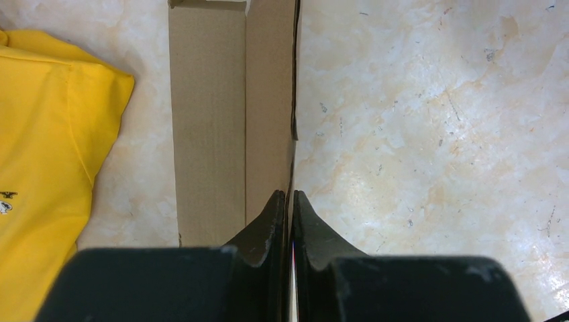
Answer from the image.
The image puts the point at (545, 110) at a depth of 26.0 centimetres.
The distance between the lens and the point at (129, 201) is 31.7 centimetres.
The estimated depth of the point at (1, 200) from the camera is 27.8 centimetres.
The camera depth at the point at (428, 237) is 29.2 centimetres.
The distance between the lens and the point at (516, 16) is 24.9 centimetres.
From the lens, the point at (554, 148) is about 26.5 centimetres away.
